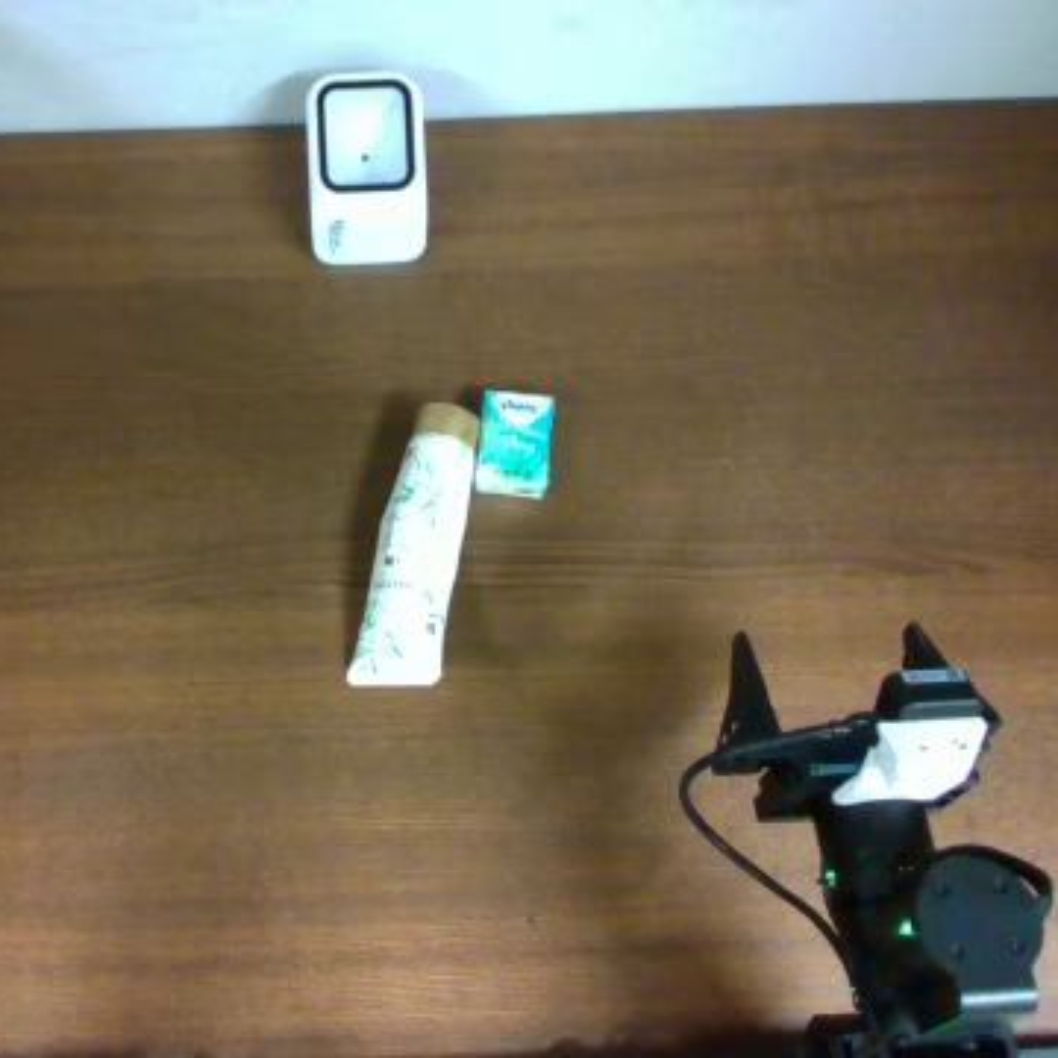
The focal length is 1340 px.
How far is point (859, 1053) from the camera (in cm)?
64.7
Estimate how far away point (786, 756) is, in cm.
70.5
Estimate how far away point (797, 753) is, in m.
0.702
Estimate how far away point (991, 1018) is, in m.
0.610
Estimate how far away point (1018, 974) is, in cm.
58.7
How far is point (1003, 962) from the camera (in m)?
0.589
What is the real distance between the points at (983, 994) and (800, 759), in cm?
14.9
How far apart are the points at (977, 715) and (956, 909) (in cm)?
14.7
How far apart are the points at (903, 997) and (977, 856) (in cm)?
8.8
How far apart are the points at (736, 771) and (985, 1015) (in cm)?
17.7
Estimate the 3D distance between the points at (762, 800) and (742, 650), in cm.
8.3
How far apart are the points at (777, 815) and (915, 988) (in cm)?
13.1
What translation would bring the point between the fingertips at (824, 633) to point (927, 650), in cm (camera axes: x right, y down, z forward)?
5.0, 0.8, -2.2
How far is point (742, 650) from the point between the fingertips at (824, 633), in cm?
5.6
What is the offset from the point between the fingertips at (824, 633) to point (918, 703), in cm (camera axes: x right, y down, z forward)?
5.2, 4.0, -0.6
